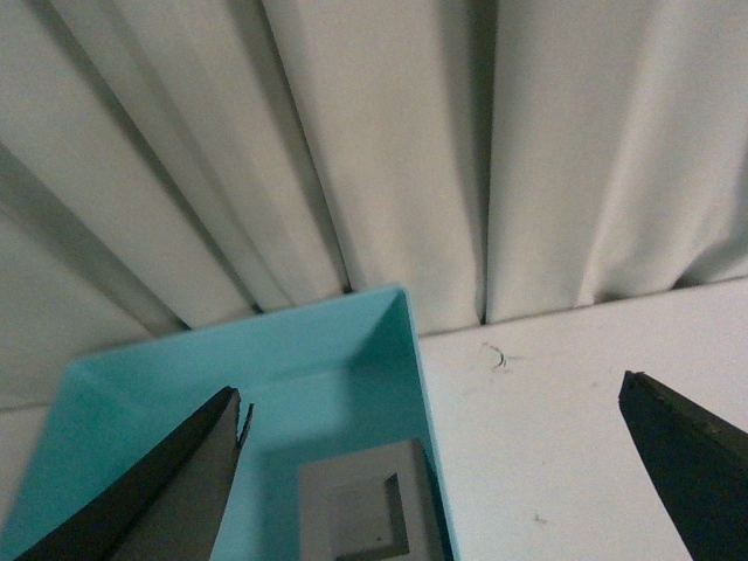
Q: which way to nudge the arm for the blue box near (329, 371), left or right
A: left
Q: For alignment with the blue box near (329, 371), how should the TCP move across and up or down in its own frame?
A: 5.5 cm left; 24.3 cm down
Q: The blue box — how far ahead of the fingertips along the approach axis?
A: 29.2 cm
